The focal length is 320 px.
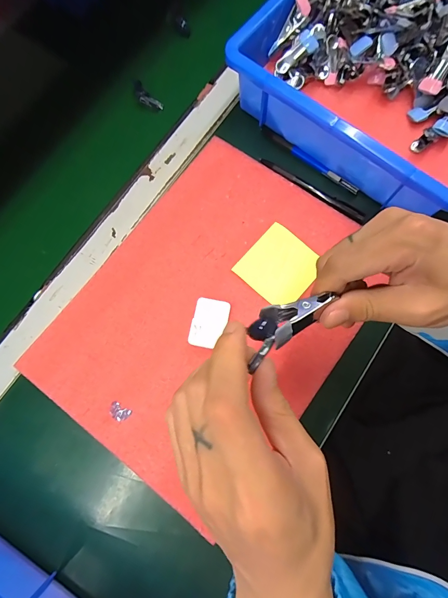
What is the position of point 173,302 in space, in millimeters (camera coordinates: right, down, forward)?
(-55, 4, 350)

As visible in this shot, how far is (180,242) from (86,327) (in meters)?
0.138

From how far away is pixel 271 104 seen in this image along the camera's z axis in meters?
0.351

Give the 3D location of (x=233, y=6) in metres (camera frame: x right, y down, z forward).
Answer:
(0.018, -0.536, 0.587)

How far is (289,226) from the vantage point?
36.2 centimetres

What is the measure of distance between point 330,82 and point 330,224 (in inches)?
7.10

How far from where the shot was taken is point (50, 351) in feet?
1.106

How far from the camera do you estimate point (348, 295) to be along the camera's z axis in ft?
0.670

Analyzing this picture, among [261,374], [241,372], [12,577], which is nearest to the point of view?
[241,372]

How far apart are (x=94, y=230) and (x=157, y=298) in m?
0.118

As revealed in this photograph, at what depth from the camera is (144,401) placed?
0.328 m

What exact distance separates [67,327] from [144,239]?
0.414ft

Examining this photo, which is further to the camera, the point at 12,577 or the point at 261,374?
the point at 12,577

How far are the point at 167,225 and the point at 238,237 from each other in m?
0.083

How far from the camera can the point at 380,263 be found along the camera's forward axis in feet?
0.614

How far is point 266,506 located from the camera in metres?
0.130

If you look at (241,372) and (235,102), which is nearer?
(241,372)

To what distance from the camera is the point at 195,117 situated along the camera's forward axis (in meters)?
0.407

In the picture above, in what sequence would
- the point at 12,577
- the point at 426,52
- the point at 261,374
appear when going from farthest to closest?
the point at 426,52 > the point at 12,577 > the point at 261,374

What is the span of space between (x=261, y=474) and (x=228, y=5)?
29.92 inches

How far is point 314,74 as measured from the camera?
39.1 centimetres

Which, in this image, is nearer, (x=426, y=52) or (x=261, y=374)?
(x=261, y=374)

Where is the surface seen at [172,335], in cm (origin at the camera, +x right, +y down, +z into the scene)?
(-5.4, 3.9, 34.1)
